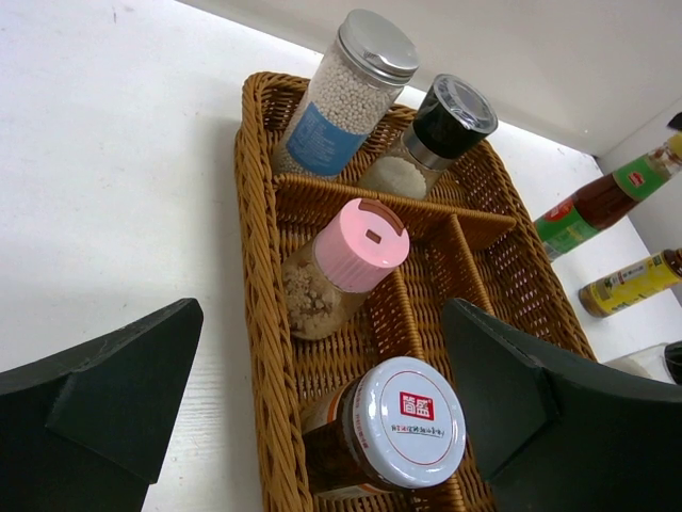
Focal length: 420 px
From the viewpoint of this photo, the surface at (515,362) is 8.9cm away.
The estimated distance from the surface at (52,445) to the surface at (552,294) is 40.2cm.
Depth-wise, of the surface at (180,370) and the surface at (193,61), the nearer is the surface at (180,370).
